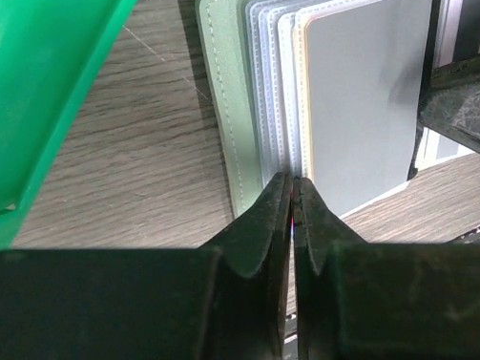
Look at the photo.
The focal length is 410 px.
Which side of the grey-white card at pixel 365,92 would you tap to send it toward the middle of the picture, left or right?
right

Which image direction, right or left, takes a centred tool toward the grey-white card at pixel 365,92?
right

